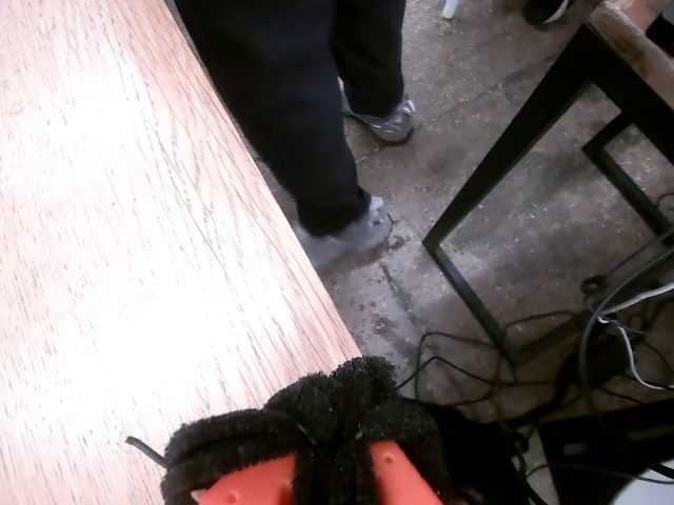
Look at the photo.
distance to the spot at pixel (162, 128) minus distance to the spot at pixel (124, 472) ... 0.026 m.
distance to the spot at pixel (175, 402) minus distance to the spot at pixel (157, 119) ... -0.023 m.
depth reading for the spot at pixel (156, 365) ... 0.120 m.
